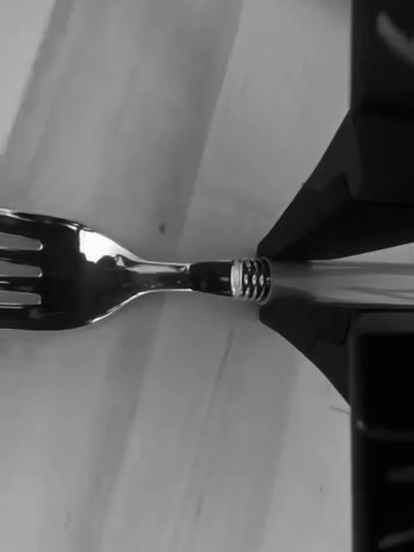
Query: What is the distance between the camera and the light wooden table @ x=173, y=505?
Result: 8cm
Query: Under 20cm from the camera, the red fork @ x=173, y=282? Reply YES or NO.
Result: YES
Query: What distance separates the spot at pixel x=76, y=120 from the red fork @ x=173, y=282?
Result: 4cm
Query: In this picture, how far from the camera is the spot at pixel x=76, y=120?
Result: 9cm
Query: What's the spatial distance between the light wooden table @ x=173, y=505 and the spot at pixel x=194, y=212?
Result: 7cm
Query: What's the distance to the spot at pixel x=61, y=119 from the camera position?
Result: 8cm
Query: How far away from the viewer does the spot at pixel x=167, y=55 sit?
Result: 10cm
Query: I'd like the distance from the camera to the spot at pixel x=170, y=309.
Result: 9cm
